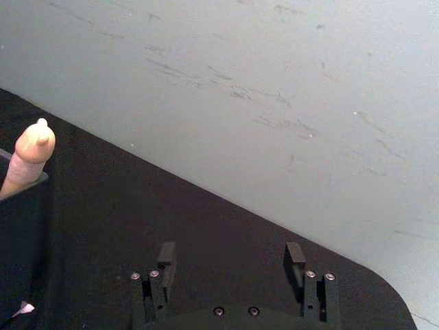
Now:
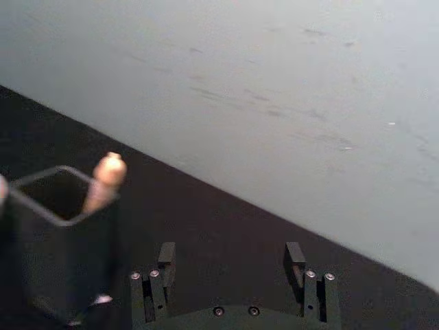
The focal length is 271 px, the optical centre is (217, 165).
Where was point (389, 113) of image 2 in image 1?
[353, 102]
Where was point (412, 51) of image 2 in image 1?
[379, 40]
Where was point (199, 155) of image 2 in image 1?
[153, 136]
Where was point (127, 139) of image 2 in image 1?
[69, 114]
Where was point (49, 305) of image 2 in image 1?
out of view
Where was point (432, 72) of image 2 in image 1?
[396, 63]
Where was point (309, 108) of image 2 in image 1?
[274, 91]
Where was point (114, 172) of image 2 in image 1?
[39, 144]
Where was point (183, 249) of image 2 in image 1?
[132, 241]
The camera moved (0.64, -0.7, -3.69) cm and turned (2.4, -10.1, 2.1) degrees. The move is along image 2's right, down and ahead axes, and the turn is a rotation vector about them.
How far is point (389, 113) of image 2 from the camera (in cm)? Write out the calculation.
In image 1: (353, 102)
Lens distortion: small
Corrected for the turn = (353, 102) rotated by (-2.4, 10.1, -2.1) degrees = (415, 101)
Disparity in x = 415 - 389 = 26 px
Pixels from centre = 415 - 217 = 198 px
Depth = (focal length * move right - pixels from centre * move ahead) / disparity = (271 * 0.64 - 198 * (-3.69)) / 26 = (173.44 - (-730.62)) / 26 = 904.06 / 26 = 34.8 cm
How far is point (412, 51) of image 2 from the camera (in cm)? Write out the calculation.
In image 1: (379, 40)
Lens distortion: small
Corrected for the turn = (379, 40) rotated by (-2.4, 10.1, -2.1) degrees = (443, 31)
Disparity in x = 443 - 412 = 31 px
Pixels from centre = 443 - 217 = 226 px
Depth = (focal length * move right - pixels from centre * move ahead) / disparity = (271 * 0.64 - 226 * (-3.69)) / 31 = (173.44 - (-833.94)) / 31 = 1007.38 / 31 = 32.5 cm
